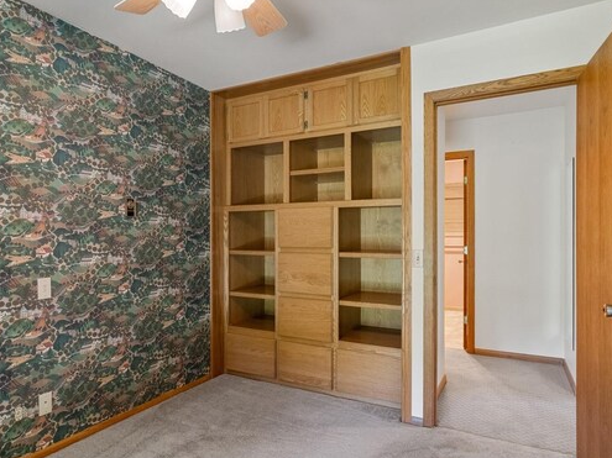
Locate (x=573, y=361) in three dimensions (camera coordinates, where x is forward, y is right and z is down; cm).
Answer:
(345, 219, 109)

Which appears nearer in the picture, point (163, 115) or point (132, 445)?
point (132, 445)

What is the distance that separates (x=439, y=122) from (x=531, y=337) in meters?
2.48

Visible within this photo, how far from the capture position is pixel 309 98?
3.24m

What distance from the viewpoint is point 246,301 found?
12.4 feet

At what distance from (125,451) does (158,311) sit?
0.95 meters

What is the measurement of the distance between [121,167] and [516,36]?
8.45ft

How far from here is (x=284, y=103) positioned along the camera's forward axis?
336cm

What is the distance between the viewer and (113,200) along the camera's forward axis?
258 centimetres

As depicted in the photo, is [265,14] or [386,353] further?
[386,353]

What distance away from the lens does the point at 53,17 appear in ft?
7.30

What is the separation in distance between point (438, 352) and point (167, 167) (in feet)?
8.02

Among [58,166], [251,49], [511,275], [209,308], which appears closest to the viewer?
[58,166]

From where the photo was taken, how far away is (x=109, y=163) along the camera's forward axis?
2.56m

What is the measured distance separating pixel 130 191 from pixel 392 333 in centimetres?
230

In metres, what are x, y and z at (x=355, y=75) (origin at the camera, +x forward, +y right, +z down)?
(3.08, 0.37, -1.16)

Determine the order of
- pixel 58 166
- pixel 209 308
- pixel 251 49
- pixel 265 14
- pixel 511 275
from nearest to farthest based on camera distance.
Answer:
pixel 265 14 → pixel 58 166 → pixel 251 49 → pixel 209 308 → pixel 511 275

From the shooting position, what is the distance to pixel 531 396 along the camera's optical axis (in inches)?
125

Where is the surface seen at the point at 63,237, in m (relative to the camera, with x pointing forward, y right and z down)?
(2.28, -1.42, 0.05)

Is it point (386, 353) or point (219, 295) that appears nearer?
point (386, 353)

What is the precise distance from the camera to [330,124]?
3.16 m

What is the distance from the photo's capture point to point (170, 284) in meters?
3.05

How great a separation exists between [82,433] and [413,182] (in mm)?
2618
